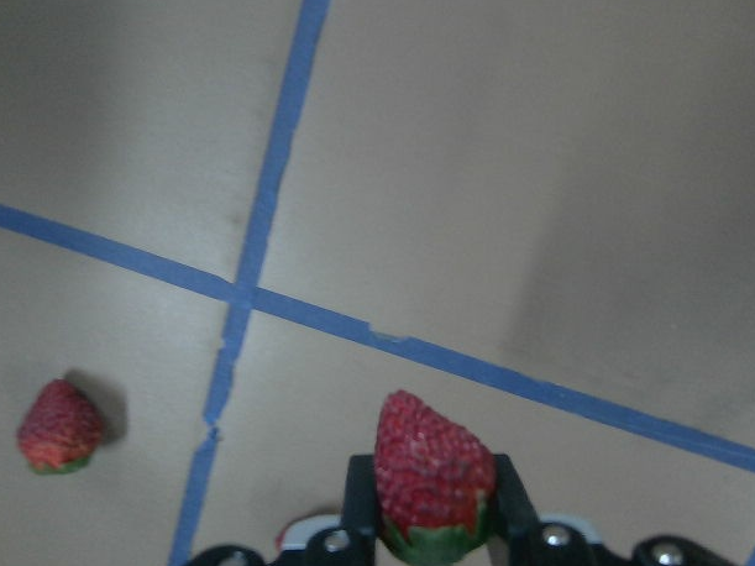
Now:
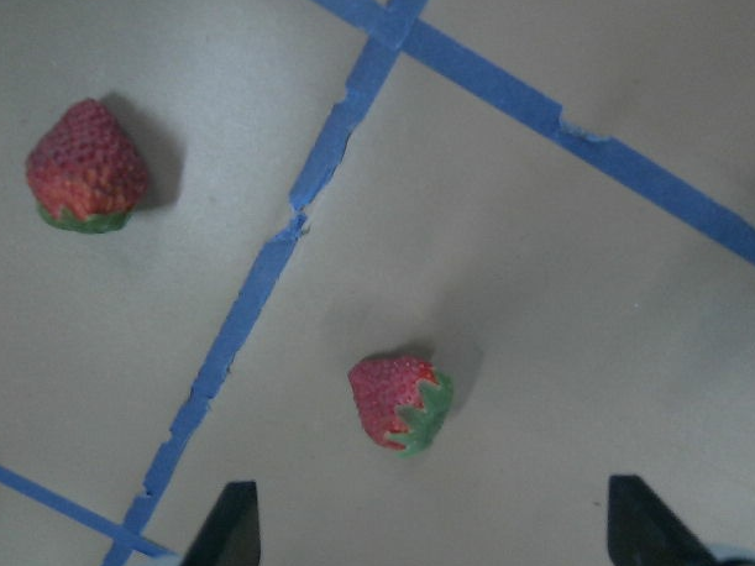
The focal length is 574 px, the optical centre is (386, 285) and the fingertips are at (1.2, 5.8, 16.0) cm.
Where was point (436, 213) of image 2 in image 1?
[307, 408]
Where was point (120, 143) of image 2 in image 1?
[76, 409]
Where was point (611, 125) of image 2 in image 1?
[406, 329]
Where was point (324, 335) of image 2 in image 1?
[252, 512]
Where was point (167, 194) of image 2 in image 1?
[119, 430]
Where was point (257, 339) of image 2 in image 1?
[205, 524]
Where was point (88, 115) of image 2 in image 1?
[52, 394]
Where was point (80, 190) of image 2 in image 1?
[53, 450]
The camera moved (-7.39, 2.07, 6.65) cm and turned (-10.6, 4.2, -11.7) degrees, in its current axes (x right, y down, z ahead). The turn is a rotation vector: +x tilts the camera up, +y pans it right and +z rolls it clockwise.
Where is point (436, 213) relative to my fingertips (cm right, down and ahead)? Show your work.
Match in image 1: (307, 408)
Lens distortion: small
Without the rotation = (307, 408) rotated by (10.6, -4.2, 11.7) degrees = (253, 279)
Disparity in x = 253 - 436 = -183 px
Pixels from centre = 253 - 386 = -133 px
Depth = (focal length * move right - pixels from centre * move ahead) / disparity = (574 * (-7.39) - (-133) * 6.65) / (-183) = (-4241.86 - (-884.45)) / (-183) = -3357.41 / (-183) = 18.3 cm
Right of the camera = (x - centre x) * depth / focal length = (436 - 386) * 18.3 / 574 = 1.6 cm
Down from the camera = (y - centre y) * depth / focal length = (213 - 285) * 18.3 / 574 = -2.3 cm
Offset = (right, down, depth) - fingertips = (1.6, -2.3, 18.3) - (1.2, 5.8, 16.0) = (0.4, -8.1, 2.3) cm
Would closing now pinch that exact spot? no
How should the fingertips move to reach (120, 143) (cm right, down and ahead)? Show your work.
Match in image 1: (76, 409)
Lens distortion: small
Without the rotation = (76, 409) rotated by (10.6, -4.2, 11.7) degrees = (15, 233)
Disparity in x = 15 - 120 = -105 px
Pixels from centre = 15 - 386 = -371 px
Depth = (focal length * move right - pixels from centre * move ahead) / disparity = (574 * (-7.39) - (-371) * 6.65) / (-105) = (-4241.86 - (-2467.15)) / (-105) = -1774.71 / (-105) = 16.9 cm
Right of the camera = (x - centre x) * depth / focal length = (120 - 386) * 16.9 / 574 = -7.8 cm
Down from the camera = (y - centre y) * depth / focal length = (143 - 285) * 16.9 / 574 = -4.2 cm
Offset = (right, down, depth) - fingertips = (-7.8, -4.2, 16.9) - (1.2, 5.8, 16.0) = (-9.0, -10.0, 0.9) cm
Would closing now pinch that exact spot? no
